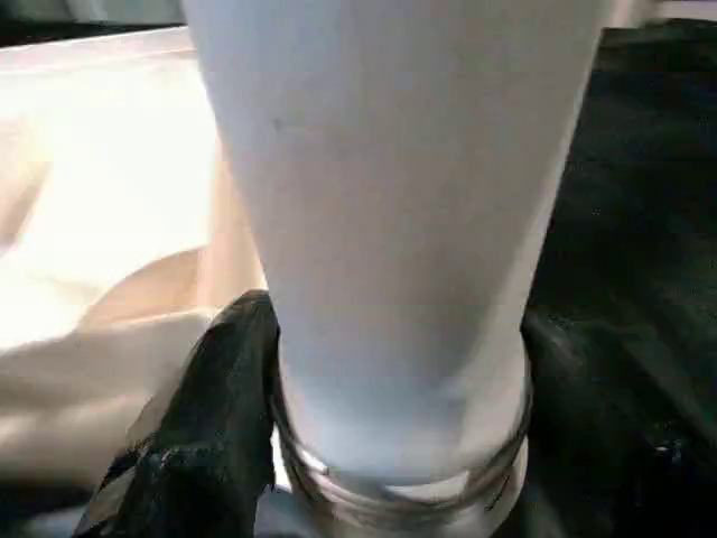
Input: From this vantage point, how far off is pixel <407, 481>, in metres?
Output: Close to 0.079 m.
